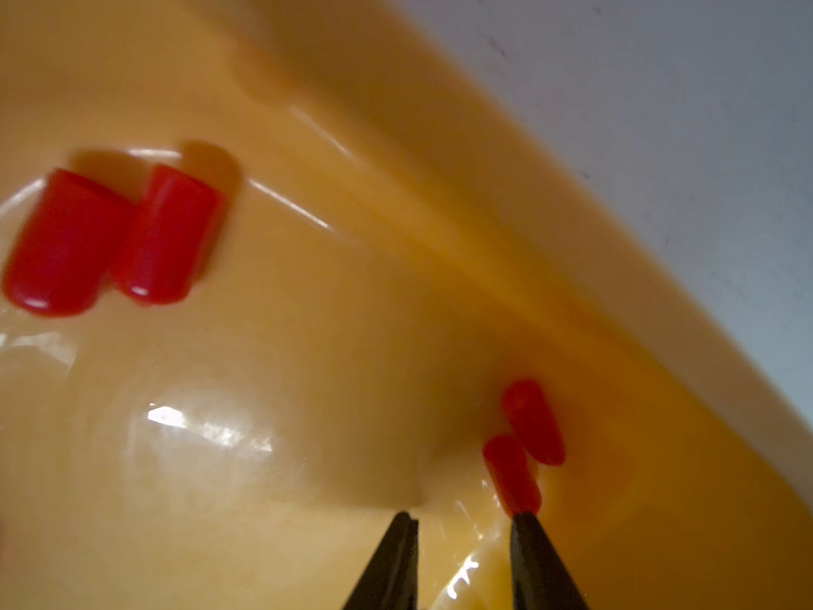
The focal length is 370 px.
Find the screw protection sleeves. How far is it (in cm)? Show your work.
Position in the image: (512, 474)
Opposite edges: (493, 483), (530, 470)
Span in the image = √((530 - 493)² + (483 - 470)²) = 39 px
Physical span ≈ 1.1 cm
Distance = focal length · physical span / span in the image = 370 · 1.1 / 39 = 10.4 cm
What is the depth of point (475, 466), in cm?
10.2
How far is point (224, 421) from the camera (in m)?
0.08
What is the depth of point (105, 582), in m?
0.09
